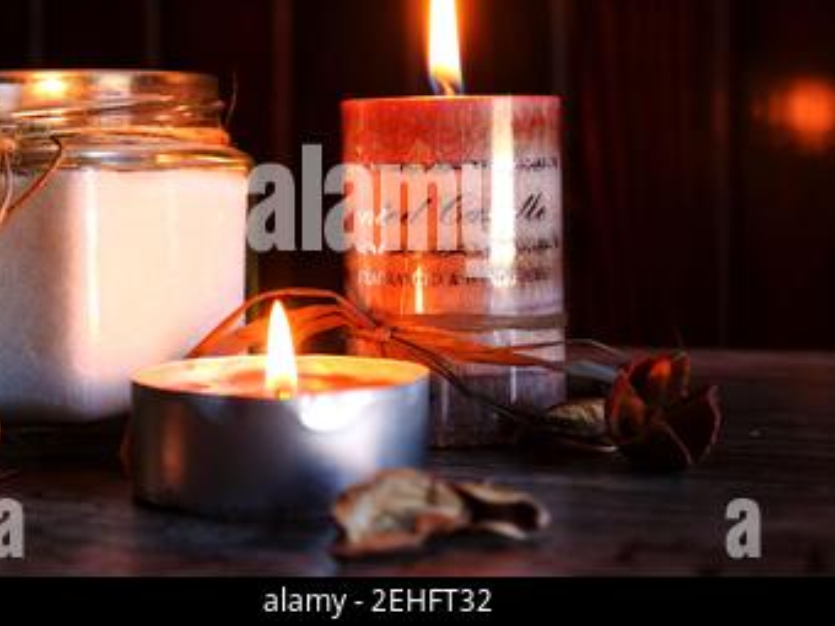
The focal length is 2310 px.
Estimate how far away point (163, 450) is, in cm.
33.1
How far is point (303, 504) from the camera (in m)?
0.32
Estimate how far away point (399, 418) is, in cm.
33.4
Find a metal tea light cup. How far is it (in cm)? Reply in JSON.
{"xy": [271, 438], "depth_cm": 32.4}
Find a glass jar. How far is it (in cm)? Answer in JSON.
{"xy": [52, 249], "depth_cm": 36.8}
